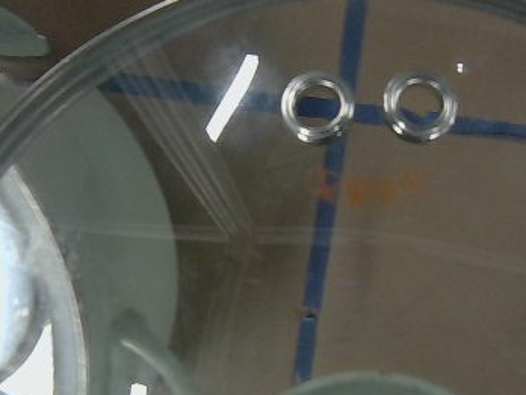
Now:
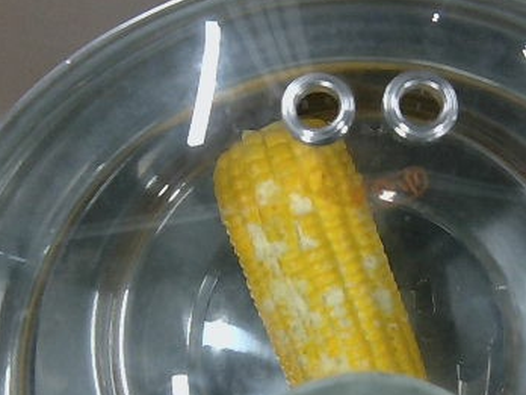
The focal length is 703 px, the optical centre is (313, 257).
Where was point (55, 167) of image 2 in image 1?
out of view
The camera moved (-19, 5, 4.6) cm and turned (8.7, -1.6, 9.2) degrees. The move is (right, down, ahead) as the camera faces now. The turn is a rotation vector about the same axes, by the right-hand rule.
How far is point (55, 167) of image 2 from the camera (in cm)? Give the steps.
In image 1: out of view, so can't triangulate
Depth ~ 19.9 cm
